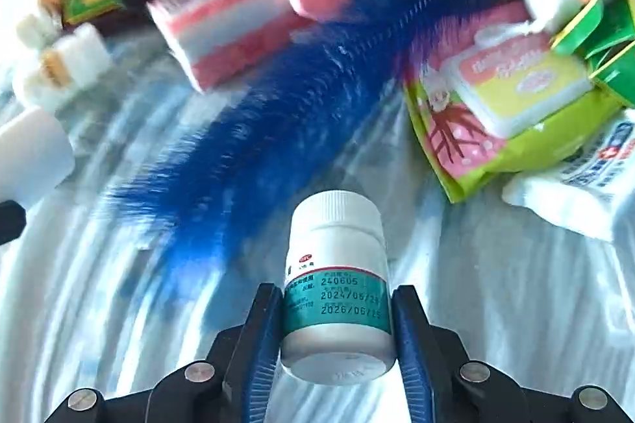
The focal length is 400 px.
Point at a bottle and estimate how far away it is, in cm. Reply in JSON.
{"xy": [336, 341], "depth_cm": 9.3}
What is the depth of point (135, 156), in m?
0.24
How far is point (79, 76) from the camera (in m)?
0.24
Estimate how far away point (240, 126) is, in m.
0.20
